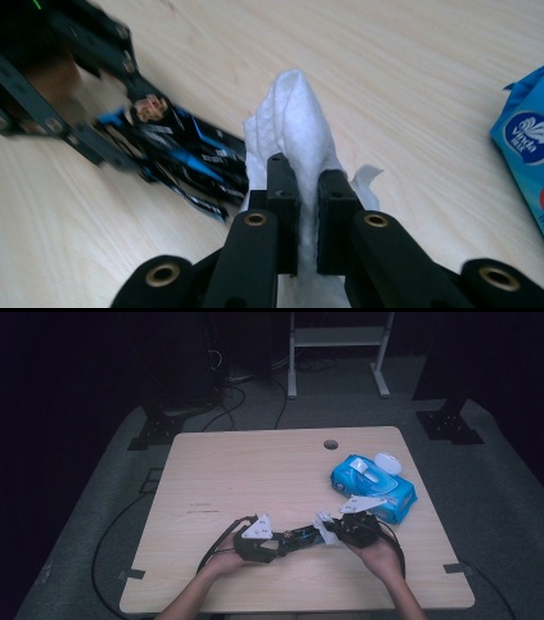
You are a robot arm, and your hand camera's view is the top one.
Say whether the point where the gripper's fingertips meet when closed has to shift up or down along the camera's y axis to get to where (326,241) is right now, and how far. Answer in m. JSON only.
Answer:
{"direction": "down", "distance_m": 0.017}

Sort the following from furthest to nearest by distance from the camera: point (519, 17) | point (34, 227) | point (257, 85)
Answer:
point (519, 17) → point (257, 85) → point (34, 227)

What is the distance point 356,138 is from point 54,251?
21.8 cm

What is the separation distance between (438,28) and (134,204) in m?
0.327

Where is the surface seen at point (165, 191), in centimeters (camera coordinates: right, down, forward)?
(-7.5, 2.7, 19.5)

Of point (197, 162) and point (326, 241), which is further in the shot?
point (197, 162)

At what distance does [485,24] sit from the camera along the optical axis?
288 mm

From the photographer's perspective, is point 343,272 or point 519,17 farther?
point 519,17

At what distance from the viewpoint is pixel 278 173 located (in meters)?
0.085

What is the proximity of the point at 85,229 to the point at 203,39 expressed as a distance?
207 millimetres

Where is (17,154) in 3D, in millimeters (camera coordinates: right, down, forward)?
(-199, 1, 217)

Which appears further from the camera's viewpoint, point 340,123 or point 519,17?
point 519,17

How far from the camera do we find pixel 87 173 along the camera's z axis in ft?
0.672

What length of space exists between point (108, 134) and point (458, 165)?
0.231 metres

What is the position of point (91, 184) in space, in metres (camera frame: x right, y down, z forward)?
(-0.130, 0.022, 0.200)

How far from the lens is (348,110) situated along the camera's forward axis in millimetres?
229

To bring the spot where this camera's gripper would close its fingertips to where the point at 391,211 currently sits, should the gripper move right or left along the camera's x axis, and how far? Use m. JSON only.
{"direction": "right", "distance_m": 0.069}

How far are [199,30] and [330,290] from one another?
29.4cm

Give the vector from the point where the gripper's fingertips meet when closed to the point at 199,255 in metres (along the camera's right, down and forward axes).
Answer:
(-0.053, 0.056, 0.058)

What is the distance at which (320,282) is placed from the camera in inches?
3.21

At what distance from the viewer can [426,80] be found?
0.245m

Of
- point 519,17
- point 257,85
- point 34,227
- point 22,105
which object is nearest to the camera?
point 22,105

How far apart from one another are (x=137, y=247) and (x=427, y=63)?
28.3 centimetres

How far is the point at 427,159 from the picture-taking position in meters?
0.201

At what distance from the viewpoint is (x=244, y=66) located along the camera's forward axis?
265 mm

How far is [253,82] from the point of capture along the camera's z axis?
25.1 centimetres

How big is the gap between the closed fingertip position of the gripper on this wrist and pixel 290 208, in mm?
39
